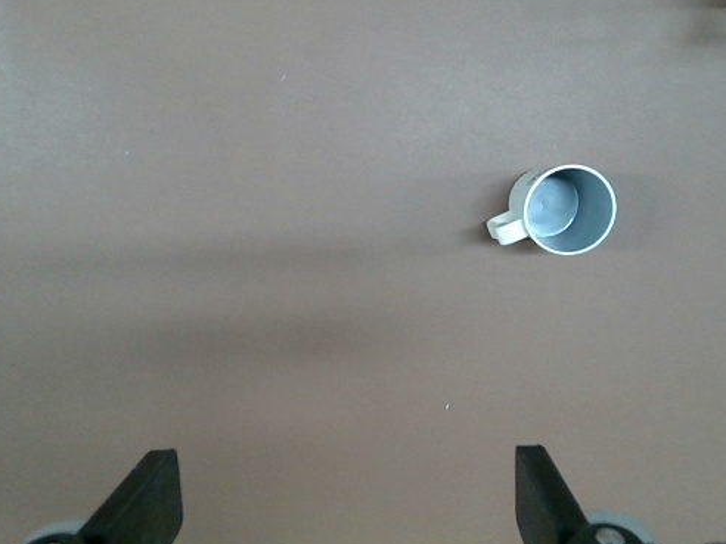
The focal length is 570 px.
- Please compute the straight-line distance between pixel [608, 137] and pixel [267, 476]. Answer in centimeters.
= 53.9
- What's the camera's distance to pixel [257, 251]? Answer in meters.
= 0.633
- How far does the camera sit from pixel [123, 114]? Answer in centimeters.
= 61.6
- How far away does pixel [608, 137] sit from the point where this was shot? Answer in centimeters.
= 58.4
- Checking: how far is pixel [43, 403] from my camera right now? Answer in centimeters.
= 68.4
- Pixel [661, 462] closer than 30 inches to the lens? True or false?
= true
